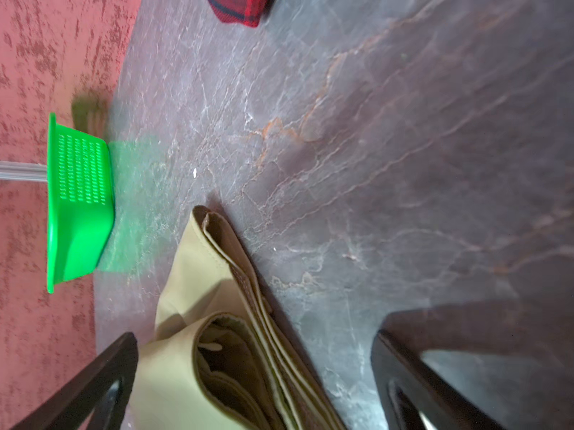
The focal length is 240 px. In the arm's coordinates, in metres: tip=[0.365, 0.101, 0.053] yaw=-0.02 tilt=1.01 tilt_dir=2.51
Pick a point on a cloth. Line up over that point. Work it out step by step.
Cloth: at (237, 15)
Going straight down, the gripper lands at: (314, 319)
Offset right in the picture: about -0.029 m
Offset up in the picture: about 0.150 m
Picture right, in the arm's axes = (cos(yaw), sin(yaw)) = (cos(-0.02), sin(-0.02)) = (1.000, -0.020)
Picture up, in the arm's axes = (-sin(yaw), cos(yaw)) = (0.020, 1.000)
Move = offset right * picture right + offset up * picture up = -0.029 * (1.000, -0.020) + 0.150 * (0.020, 1.000) = (-0.026, 0.151) m
Goal = tip + move = (0.365, 0.101) + (-0.026, 0.151) = (0.339, 0.252) m
Distance to move = sqrt((-0.026)^2 + 0.151^2) = 0.153 m
Lined up before moving (within 0.02 m)? 0.153 >= 0.02, so no
